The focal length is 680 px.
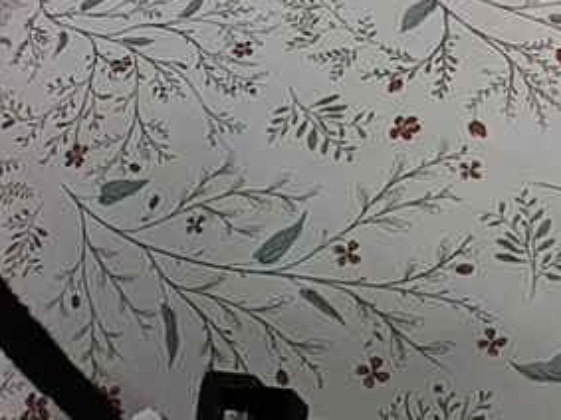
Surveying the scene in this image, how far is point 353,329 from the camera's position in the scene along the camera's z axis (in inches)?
12.16

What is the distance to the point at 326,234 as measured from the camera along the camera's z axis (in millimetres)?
339

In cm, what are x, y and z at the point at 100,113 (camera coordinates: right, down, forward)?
(-12.0, -6.2, 43.4)

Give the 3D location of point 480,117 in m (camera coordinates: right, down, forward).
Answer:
(0.107, -0.049, 0.349)

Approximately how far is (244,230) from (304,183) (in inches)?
1.59

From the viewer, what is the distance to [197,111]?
0.409 meters

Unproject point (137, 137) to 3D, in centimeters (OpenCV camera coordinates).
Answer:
(-8.9, -4.4, 41.2)

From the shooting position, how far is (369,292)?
0.317m

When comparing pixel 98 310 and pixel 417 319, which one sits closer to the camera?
pixel 417 319

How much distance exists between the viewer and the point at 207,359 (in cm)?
32.3

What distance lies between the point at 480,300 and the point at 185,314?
5.73 inches

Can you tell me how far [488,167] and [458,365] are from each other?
10.6 centimetres

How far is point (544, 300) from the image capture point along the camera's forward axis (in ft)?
0.946

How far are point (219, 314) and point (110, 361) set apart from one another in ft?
0.208

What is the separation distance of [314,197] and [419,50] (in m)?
0.113

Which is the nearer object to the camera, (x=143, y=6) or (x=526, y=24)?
(x=526, y=24)

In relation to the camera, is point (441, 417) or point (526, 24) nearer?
point (441, 417)

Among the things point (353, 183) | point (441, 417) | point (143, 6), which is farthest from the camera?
point (143, 6)

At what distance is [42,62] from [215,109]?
0.558 feet

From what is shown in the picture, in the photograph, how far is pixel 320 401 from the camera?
296 mm

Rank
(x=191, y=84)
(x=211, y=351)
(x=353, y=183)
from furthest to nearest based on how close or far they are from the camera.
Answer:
(x=191, y=84) → (x=353, y=183) → (x=211, y=351)

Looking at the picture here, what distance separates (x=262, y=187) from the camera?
36.6 cm

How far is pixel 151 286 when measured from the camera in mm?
353
